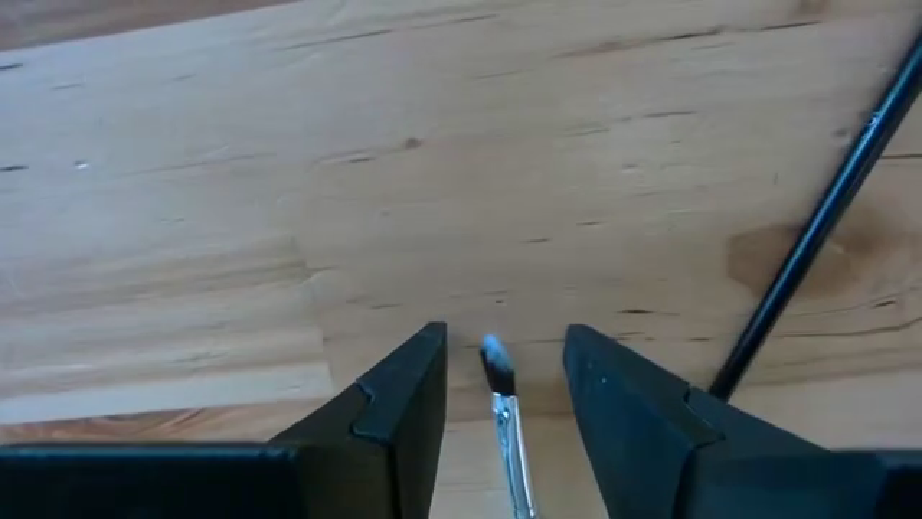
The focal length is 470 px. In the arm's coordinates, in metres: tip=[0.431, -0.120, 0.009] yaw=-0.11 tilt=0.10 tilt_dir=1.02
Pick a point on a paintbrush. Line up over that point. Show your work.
Paintbrush: at (494, 355)
Spot straight below the gripper: (507, 344)
Offset right in the image ≈ -0.003 m
Offset up in the image ≈ -0.001 m
Image right, in the arm's axes = (cos(yaw), sin(yaw)) = (cos(-0.11), sin(-0.11)) = (0.994, -0.110)
Image up, in the arm's axes = (-sin(yaw), cos(yaw)) = (0.110, 0.994)
Move = offset right · image right + offset up · image up = -0.003 · (0.994, -0.110) + (-0.001) · (0.110, 0.994) = (-0.003, -0.001) m
New position = tip + move = (0.431, -0.120) + (-0.003, -0.001) = (0.428, -0.121) m
Length of the move = √((-0.003)² + (-0.001)²) = 0.003 m
Lined up to begin with (within 0.02 m)? 0.003 < 0.02, so yes
